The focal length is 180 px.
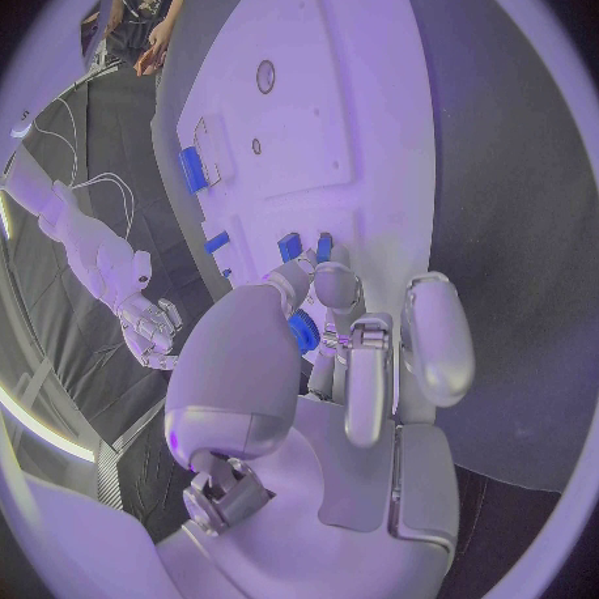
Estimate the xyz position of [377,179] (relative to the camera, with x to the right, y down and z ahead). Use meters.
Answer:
(0.048, -0.059, 0.094)

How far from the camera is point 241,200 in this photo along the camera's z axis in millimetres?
202

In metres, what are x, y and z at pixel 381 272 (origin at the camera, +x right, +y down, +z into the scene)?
(0.062, -0.016, 0.125)

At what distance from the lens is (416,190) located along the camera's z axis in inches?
3.21

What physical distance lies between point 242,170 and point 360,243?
14.1cm

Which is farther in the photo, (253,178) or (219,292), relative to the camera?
(219,292)

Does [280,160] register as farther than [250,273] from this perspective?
No

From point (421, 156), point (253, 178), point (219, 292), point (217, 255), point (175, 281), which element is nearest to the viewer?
point (421, 156)

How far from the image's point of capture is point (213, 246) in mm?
239

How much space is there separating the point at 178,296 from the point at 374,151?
47.66 inches

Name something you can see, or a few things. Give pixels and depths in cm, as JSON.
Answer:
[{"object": "board", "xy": [339, 100], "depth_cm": 7.7}]

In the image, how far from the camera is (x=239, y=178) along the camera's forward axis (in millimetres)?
181

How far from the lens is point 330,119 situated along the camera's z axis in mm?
87

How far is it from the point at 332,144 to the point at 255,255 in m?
0.176

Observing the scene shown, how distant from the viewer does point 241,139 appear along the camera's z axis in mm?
145

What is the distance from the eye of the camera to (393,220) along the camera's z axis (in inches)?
3.95

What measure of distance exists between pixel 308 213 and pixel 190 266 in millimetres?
1118

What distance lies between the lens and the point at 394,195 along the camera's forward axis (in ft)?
0.302
